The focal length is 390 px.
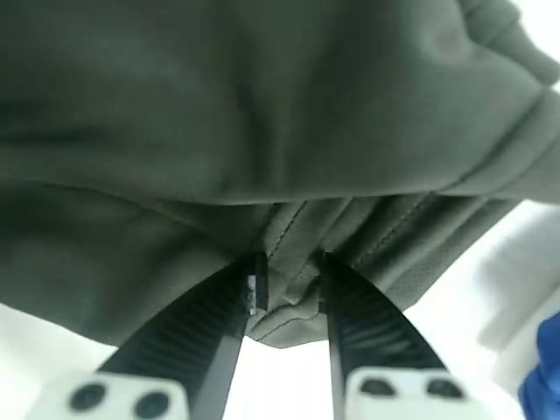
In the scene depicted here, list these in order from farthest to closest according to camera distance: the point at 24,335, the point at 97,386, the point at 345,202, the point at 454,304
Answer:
the point at 24,335 > the point at 454,304 > the point at 345,202 > the point at 97,386

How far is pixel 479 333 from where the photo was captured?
0.551 ft

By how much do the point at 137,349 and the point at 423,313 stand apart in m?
0.12

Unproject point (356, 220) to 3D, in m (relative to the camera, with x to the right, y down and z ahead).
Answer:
(0.024, 0.004, 0.139)

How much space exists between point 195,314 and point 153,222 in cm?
5.5

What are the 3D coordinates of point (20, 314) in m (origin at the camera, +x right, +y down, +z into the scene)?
(-0.124, 0.048, 0.182)

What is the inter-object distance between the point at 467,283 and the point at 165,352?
0.12 m

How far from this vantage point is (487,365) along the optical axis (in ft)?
0.58

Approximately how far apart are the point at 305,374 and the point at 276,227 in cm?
8.7

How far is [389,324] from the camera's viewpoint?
0.322ft

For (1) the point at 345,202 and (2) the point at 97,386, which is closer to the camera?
(2) the point at 97,386

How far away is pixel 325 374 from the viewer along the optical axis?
0.19 metres

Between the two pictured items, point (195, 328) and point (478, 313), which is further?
point (478, 313)

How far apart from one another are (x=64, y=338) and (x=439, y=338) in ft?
0.56

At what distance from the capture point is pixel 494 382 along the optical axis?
7.03 inches

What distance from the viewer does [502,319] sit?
163 millimetres

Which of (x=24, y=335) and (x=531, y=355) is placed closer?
(x=531, y=355)

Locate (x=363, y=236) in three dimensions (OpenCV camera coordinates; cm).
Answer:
(2.6, 0.9, 13.9)

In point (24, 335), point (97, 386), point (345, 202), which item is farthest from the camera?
point (24, 335)

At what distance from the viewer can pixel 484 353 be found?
0.17 meters

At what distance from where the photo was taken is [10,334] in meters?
0.19

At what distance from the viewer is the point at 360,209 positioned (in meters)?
0.14
